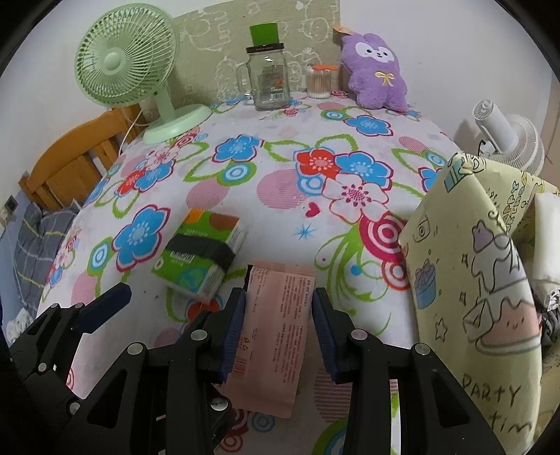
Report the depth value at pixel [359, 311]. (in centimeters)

13.7

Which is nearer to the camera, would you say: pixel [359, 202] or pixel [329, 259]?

pixel [329, 259]

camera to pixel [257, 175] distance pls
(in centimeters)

23.9

